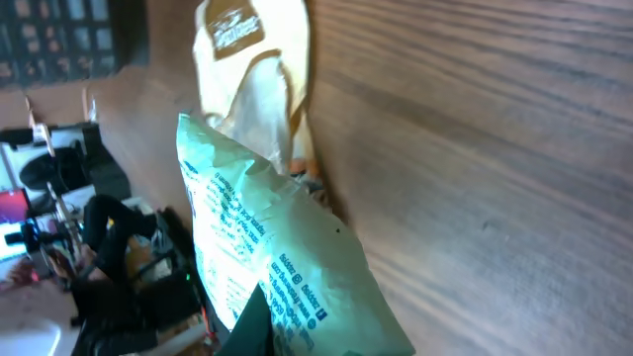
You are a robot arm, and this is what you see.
Operator: What depth would a depth sensor at the camera report for point column 241, row 155 (millimetres)? Format: JSON
Robot: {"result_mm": 106}
Operator: Is point column 356, row 274 nearer to the camera than point column 392, row 42, or the other way round? Format: JSON
Robot: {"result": "point column 356, row 274"}
Operator: Estimate the true distance between point column 277, row 242 and point column 260, row 209. [millimetres] Format: JSON
Robot: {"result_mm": 12}
Operator: Tell me how far into the scene point column 277, row 242 sits, measured from the camera. [millimetres] Format: JSON
Robot: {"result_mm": 82}
